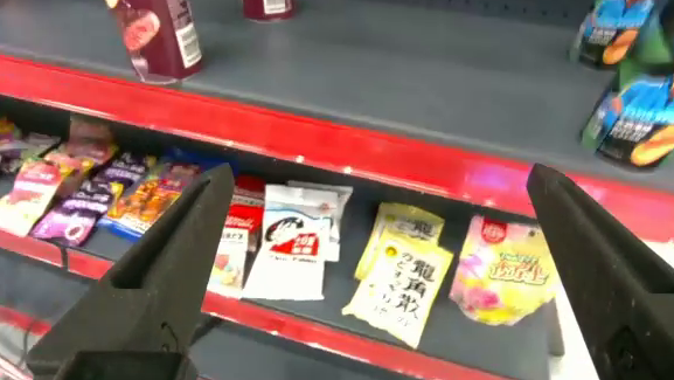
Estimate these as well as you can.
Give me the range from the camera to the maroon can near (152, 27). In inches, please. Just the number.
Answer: 12.5
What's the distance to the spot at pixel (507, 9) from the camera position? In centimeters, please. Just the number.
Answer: 49.7
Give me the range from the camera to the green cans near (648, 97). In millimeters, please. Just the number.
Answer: 250
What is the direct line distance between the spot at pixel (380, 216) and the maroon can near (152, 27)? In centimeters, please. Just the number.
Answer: 54.2
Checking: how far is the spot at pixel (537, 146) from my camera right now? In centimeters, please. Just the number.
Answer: 29.9
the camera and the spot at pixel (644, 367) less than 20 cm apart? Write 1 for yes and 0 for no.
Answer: 1
